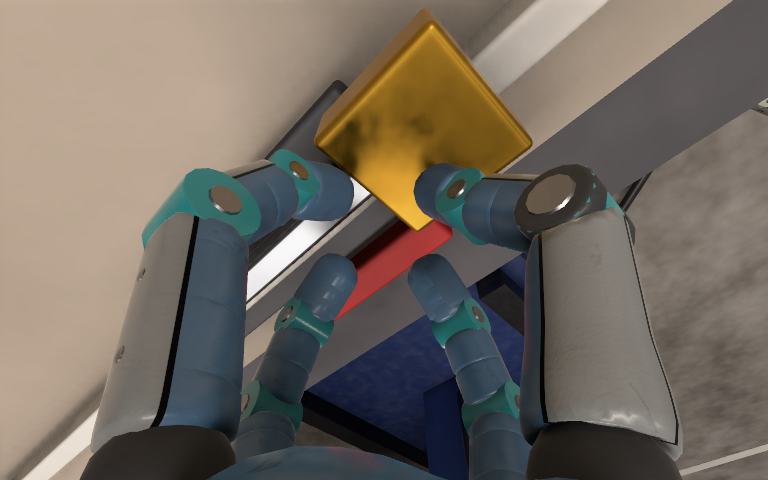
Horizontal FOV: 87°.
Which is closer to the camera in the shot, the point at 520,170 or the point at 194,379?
the point at 194,379

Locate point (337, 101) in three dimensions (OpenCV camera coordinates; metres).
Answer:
(-0.014, -0.042, 0.123)

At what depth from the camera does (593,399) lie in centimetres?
4.4

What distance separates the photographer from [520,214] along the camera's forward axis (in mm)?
72

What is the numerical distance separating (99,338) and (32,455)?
17.7cm

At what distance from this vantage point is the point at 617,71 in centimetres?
13.7

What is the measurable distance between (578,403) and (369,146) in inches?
3.38

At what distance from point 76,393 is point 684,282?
5.850 ft

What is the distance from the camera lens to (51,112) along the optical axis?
0.15 meters

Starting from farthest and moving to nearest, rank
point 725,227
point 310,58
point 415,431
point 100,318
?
1. point 415,431
2. point 725,227
3. point 100,318
4. point 310,58

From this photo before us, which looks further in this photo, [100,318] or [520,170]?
[100,318]

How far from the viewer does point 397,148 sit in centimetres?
11.4

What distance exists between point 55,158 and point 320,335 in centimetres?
12.8

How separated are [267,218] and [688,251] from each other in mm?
1696

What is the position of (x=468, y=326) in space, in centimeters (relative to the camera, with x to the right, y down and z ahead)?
(2.5, 2.6, 12.2)

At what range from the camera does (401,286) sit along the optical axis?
0.20 metres

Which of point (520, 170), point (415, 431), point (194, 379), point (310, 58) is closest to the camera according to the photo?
point (194, 379)

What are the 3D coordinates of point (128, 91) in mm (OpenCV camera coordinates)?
(-89, -52, 142)

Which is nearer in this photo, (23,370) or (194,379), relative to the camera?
(194,379)

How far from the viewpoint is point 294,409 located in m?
0.11

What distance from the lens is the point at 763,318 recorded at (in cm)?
159.9

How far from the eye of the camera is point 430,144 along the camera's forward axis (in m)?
0.11

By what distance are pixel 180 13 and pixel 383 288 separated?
13.5 cm
